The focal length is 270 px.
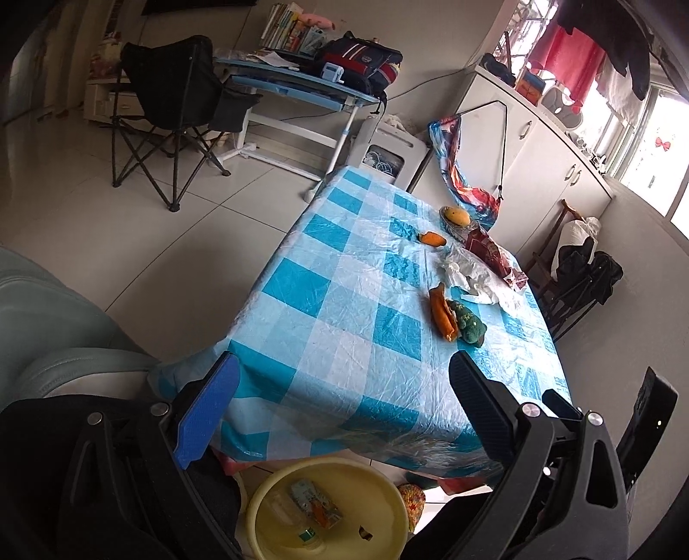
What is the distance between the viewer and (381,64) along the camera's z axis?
835 millimetres

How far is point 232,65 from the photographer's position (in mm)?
840

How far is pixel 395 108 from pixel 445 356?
4.720 feet

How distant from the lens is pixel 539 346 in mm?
346

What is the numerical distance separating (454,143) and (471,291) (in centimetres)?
102.8

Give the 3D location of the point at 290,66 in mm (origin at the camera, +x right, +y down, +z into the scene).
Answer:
(-244, -1001, 928)

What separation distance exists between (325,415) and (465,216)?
508 mm

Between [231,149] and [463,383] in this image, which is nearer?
[463,383]

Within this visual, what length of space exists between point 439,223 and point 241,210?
803mm

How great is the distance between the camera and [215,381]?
3.35 inches

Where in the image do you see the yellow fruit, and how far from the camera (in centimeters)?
(455, 216), 53.2 centimeters

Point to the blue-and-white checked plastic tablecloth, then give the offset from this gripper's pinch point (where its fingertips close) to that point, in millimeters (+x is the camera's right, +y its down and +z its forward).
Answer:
[345,328], offset (2, 8, 106)

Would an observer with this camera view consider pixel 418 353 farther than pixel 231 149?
No

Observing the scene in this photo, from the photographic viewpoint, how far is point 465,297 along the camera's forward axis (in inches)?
13.43

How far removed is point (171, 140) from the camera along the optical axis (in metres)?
1.217

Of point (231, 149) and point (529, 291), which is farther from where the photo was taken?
point (231, 149)

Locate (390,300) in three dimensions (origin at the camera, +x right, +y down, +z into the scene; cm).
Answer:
(5.2, 2.3, 28.8)

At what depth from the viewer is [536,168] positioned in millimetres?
1050

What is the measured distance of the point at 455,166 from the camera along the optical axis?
3.741 feet
